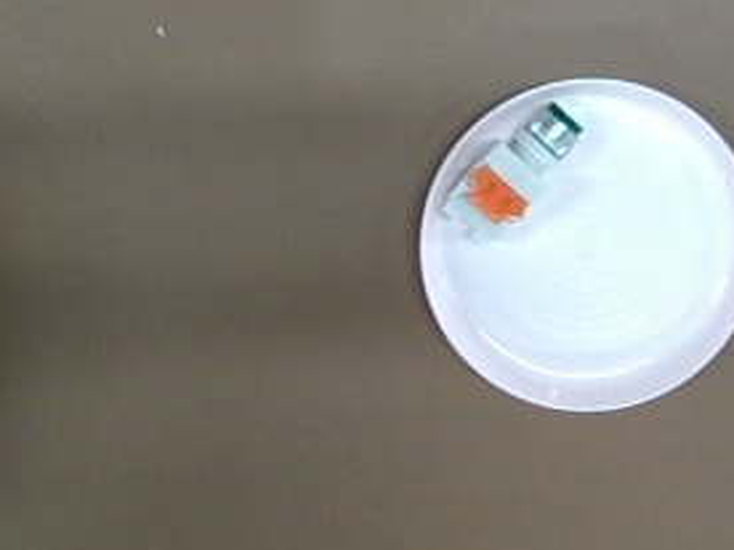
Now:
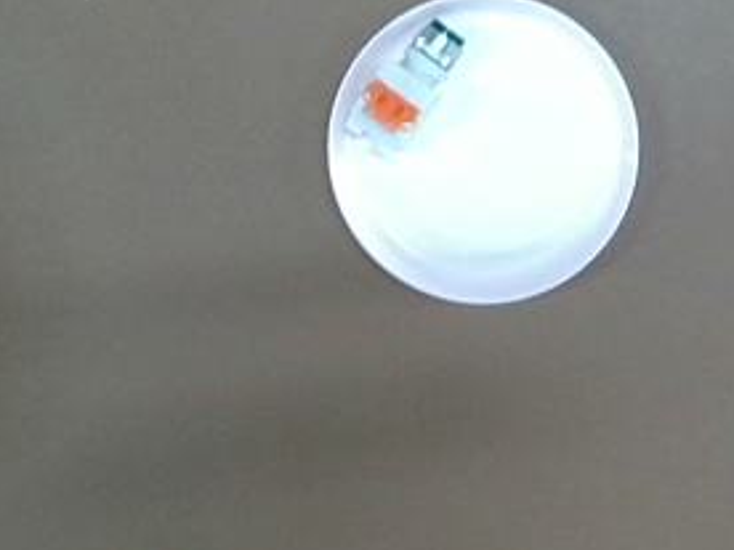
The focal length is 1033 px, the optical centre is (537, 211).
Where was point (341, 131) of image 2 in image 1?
[438, 214]
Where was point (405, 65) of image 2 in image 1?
[516, 150]
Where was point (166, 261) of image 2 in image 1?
[225, 332]
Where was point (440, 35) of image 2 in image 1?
[557, 122]
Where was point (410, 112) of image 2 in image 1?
[518, 205]
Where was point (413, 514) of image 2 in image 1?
out of view
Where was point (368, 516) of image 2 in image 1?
out of view
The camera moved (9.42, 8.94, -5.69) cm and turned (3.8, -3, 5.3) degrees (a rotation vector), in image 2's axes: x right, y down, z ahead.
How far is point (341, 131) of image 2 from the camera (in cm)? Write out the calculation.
Match in image 1: (438, 214)
Lens distortion: small
Without the rotation = (438, 214) rotated by (-3.8, 3, -5.3) degrees = (496, 289)
Disparity in y = 289 − 131 = 158 px
Pixels from centre = 289 − 211 = 78 px
Depth = (focal length × move down − pixels from centre × move ahead) / disparity = (1033 × 8.94 − 78 × (-5.69)) / 158 = (9235.02 − (-443.82)) / 158 = 9678.84 / 158 = 61.3 cm
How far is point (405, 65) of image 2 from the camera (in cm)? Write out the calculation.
Match in image 1: (516, 150)
Lens distortion: small
Without the rotation = (516, 150) rotated by (-3.8, 3, -5.3) degrees = (568, 218)
Disparity in x = 568 − 405 = 163 px
Pixels from centre = 568 − 537 = 31 px
Depth = (focal length × move right − pixels from centre × move ahead) / disparity = (1033 × 9.42 − 31 × (-5.69)) / 163 = (9730.86 − (-176.39)) / 163 = 9907.25 / 163 = 60.8 cm
